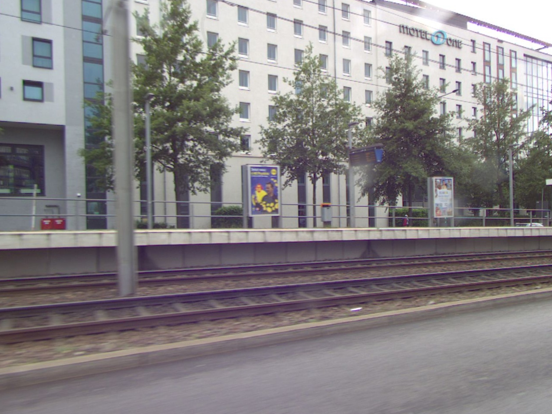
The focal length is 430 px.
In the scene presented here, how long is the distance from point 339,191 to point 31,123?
87.0 ft

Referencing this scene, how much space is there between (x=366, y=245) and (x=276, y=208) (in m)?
3.71

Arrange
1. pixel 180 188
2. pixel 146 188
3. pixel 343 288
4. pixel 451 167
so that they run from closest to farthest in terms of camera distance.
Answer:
1. pixel 343 288
2. pixel 146 188
3. pixel 180 188
4. pixel 451 167

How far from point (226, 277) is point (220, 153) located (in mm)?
20214

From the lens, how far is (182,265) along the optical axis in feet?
41.8

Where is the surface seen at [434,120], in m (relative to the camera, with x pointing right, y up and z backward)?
(12.26, 6.40, -32.90)

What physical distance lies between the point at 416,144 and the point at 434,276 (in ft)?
81.5

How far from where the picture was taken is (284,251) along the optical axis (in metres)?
14.6

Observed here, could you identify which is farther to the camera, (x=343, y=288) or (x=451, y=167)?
(x=451, y=167)

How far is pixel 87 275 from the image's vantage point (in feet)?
34.2

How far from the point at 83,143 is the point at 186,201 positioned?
8543 mm

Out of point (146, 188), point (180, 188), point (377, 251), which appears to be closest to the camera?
point (146, 188)

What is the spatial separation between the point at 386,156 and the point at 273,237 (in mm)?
22604

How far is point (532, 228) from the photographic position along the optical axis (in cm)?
2001

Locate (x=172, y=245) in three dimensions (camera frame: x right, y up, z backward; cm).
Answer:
(-311, -111, -1281)

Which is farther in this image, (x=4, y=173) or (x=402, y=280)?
(x=4, y=173)

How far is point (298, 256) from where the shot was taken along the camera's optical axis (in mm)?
14888

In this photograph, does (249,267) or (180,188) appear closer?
(249,267)

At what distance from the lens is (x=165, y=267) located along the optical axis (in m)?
12.5

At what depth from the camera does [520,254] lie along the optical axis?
16141 millimetres

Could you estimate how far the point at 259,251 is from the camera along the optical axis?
1420cm

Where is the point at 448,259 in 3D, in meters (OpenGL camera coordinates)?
(5.79, -1.70, -14.26)

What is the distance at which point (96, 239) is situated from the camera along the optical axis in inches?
440
